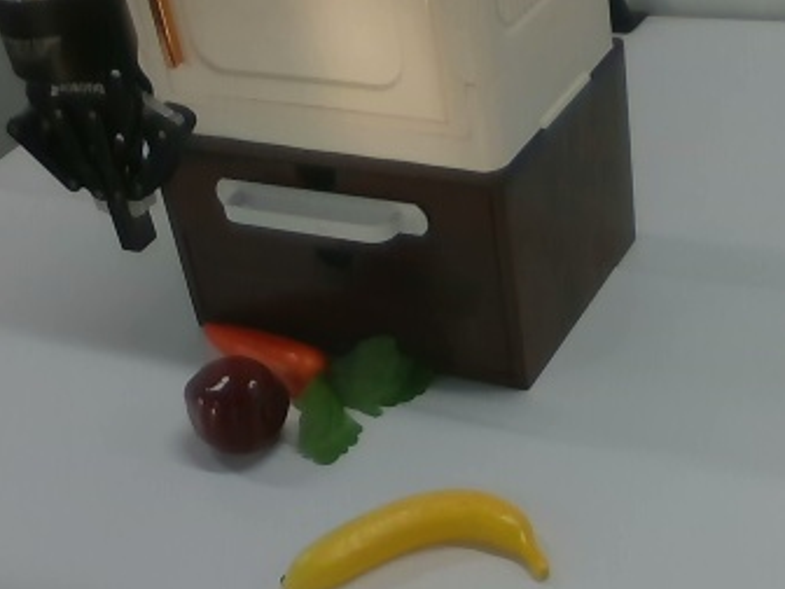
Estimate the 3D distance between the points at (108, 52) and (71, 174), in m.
0.102
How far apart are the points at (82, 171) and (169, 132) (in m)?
0.079
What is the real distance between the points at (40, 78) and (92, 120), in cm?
4.1
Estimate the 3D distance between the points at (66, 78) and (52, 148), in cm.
8.4
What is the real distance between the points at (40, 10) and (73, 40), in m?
0.024
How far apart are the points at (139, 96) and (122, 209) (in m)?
0.084
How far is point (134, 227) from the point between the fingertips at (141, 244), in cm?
2.1
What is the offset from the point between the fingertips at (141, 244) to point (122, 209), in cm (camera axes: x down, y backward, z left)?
-2.1, 2.7, 0.6
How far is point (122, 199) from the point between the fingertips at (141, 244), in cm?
4.3
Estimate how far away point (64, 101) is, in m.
0.857
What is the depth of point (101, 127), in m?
0.845
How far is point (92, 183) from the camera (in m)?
0.885
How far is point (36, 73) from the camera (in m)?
0.817
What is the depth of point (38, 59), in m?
0.811
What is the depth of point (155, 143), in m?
0.845
